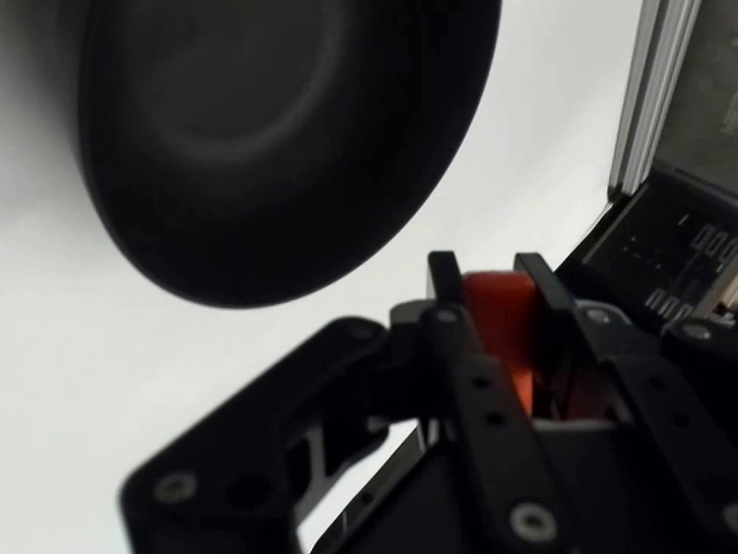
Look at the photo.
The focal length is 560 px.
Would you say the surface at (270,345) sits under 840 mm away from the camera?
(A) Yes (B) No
(A)
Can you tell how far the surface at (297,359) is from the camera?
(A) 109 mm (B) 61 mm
(A)
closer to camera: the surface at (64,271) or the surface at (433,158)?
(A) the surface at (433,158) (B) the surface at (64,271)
(B)
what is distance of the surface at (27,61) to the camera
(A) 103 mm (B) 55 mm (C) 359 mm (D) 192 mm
(D)
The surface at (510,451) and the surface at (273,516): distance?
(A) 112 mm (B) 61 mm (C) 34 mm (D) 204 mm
(C)
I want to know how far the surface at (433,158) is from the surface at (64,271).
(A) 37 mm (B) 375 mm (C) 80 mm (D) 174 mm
(D)
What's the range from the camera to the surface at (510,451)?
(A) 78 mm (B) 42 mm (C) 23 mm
(A)
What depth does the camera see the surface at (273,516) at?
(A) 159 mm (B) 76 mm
(B)
